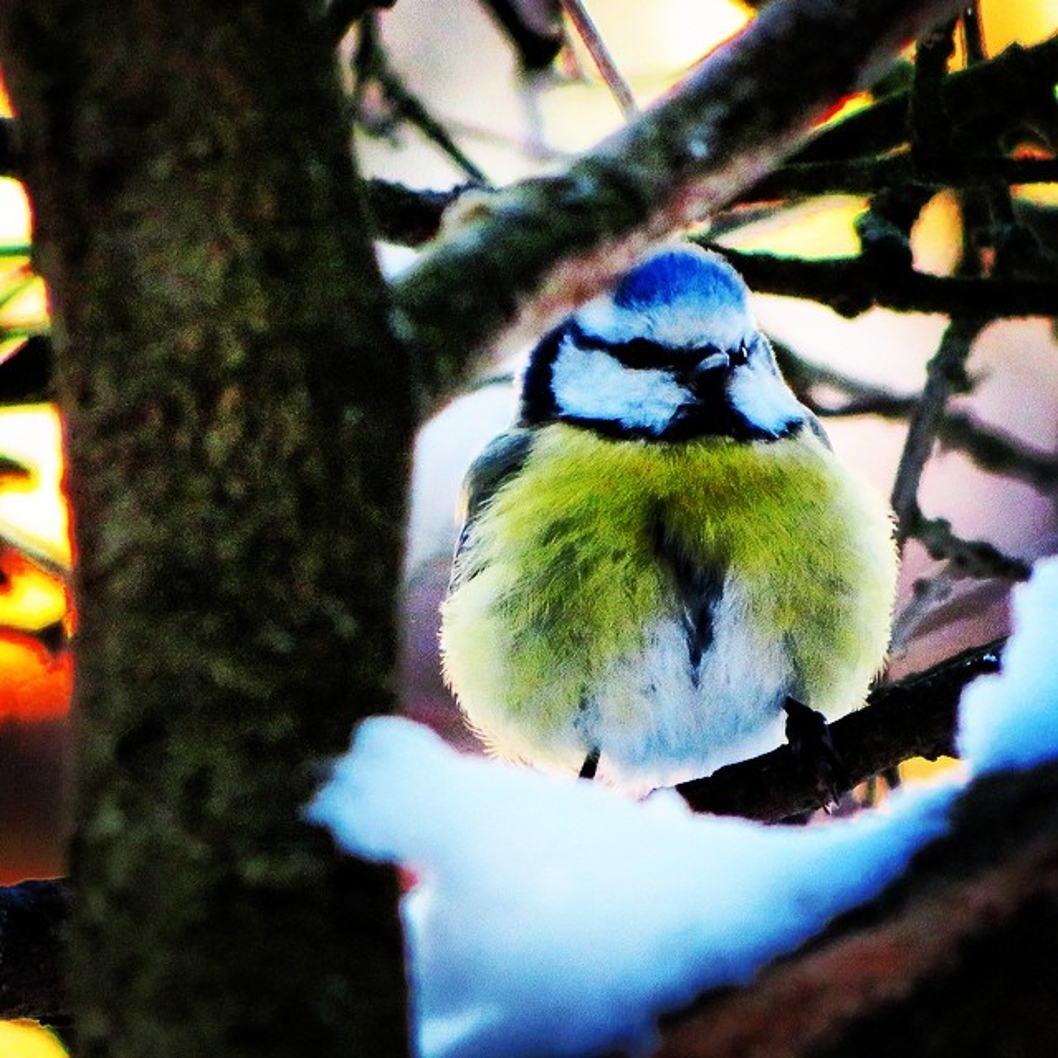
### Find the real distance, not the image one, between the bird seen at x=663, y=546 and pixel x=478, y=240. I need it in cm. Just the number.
10.4

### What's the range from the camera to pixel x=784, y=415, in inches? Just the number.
13.5

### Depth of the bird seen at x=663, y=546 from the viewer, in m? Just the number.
0.315

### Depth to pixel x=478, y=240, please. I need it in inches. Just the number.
8.6

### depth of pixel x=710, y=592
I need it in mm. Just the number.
315

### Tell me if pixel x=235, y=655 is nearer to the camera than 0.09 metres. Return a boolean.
False

